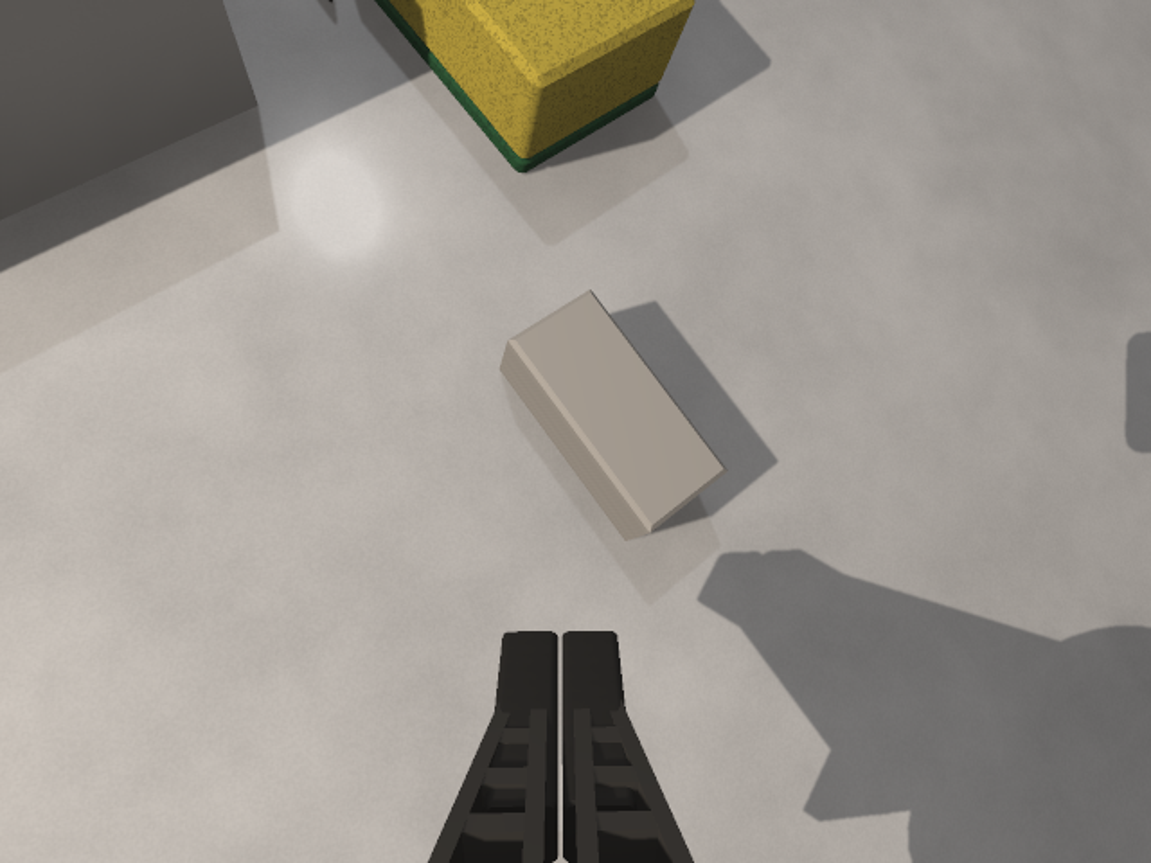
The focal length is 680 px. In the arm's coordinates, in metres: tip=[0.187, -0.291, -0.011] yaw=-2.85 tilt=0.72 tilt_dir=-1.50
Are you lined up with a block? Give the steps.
Block: at (610, 416)
Going straight down, the gripper lands at: (520, 642)
Offset right in the picture ≈ 0.019 m
Offset up in the picture ≈ 0.054 m
Picture right, in the arm's axes = (cos(yaw), sin(yaw)) = (cos(-2.85), sin(-2.85)) = (-0.958, -0.287)
Picture up, in the arm's axes = (-sin(yaw), cos(yaw)) = (0.287, -0.958)
Move = offset right · picture right + offset up · picture up = 0.019 · (-0.958, -0.287) + 0.054 · (0.287, -0.958) = (-0.003, -0.057) m
Goal = tip + move = (0.187, -0.291) + (-0.003, -0.057) = (0.184, -0.348) m
Distance to move = √((-0.003)² + (-0.057)²) = 0.057 m
Lined up (within 0.02 m)? 0.057 ≥ 0.02, so no
